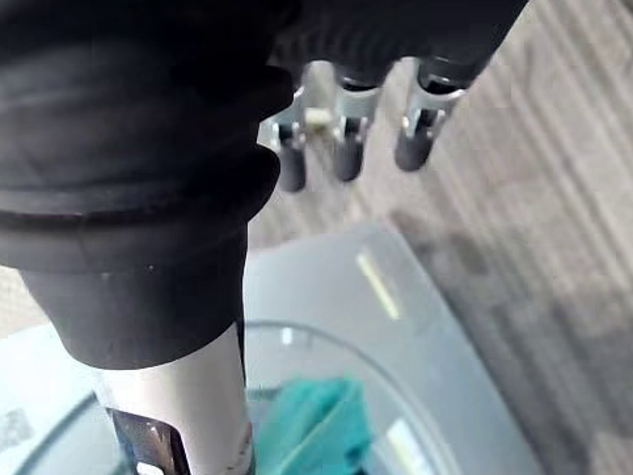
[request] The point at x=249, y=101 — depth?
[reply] Approximately 5.7 cm.
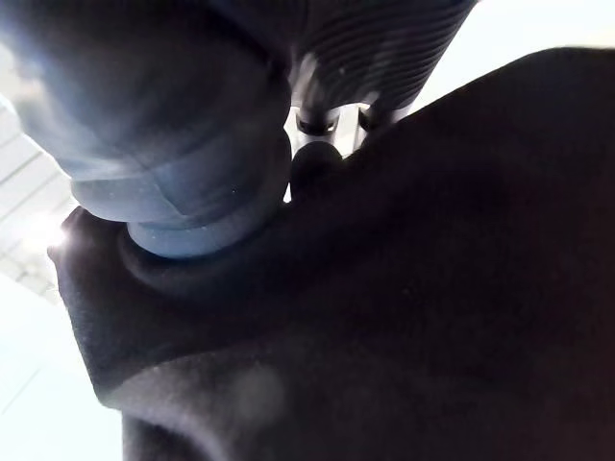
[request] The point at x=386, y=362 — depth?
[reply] Approximately 6.9 cm.
